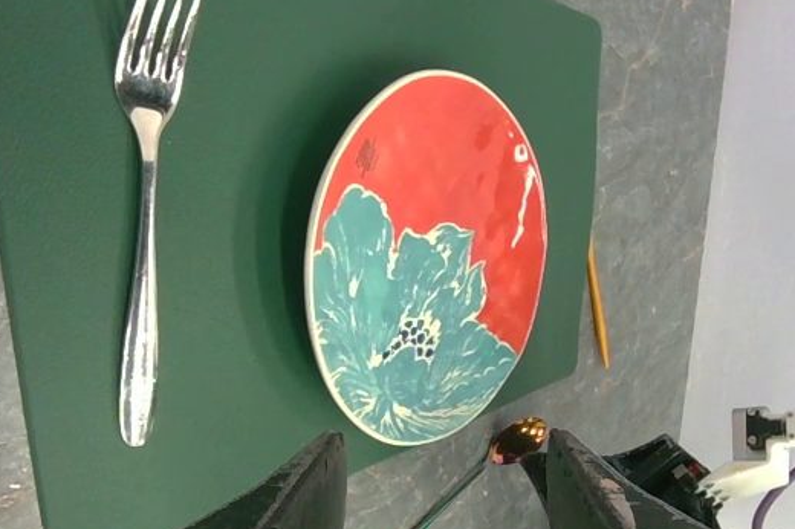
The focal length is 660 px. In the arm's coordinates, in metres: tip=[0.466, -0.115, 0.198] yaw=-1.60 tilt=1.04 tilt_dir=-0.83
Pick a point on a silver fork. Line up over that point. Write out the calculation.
Silver fork: at (152, 71)
Where the gripper would land: (89, 335)
Gap right in the picture ≈ 0.034 m
Gap up in the picture ≈ 0.103 m
Picture right, in the arm's axes = (cos(yaw), sin(yaw)) = (cos(-1.60), sin(-1.60)) = (-0.029, -1.000)
Picture up, in the arm's axes = (-sin(yaw), cos(yaw)) = (1.000, -0.029)
Move = gap right × picture right + gap up × picture up = 0.034 × (-0.029, -1.000) + 0.103 × (1.000, -0.029) = (0.102, -0.037) m
Target = tip + move = (0.466, -0.115) + (0.102, -0.037) = (0.568, -0.152) m
Distance to move = √(0.102² + (-0.037)²) = 0.109 m
Already lined up (within 0.02 m)? 0.109 ≥ 0.02, so no
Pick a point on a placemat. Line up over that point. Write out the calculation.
Placemat: at (300, 49)
Where the gripper would land: (89, 335)
Gap right in the picture ≈ 0.110 m
Gap up in the picture ≈ 0.122 m
Picture right, in the arm's axes = (cos(yaw), sin(yaw)) = (cos(-1.60), sin(-1.60)) = (-0.029, -1.000)
Picture up, in the arm's axes = (-sin(yaw), cos(yaw)) = (1.000, -0.029)
Move = gap right × picture right + gap up × picture up = 0.110 × (-0.029, -1.000) + 0.122 × (1.000, -0.029) = (0.119, -0.114) m
Target = tip + move = (0.466, -0.115) + (0.119, -0.114) = (0.585, -0.229) m
Distance to move = √(0.119² + (-0.114)²) = 0.165 m
Already lined up (within 0.02 m)? 0.165 ≥ 0.02, so no
